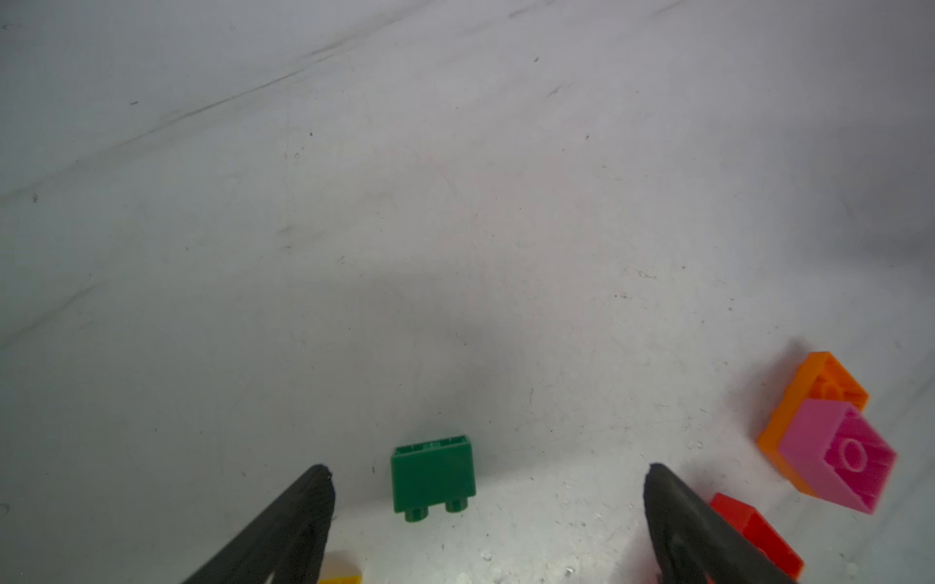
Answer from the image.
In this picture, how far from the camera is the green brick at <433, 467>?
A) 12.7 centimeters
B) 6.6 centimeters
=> A)
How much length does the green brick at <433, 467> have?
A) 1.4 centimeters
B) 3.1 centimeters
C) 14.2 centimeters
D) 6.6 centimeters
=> B)
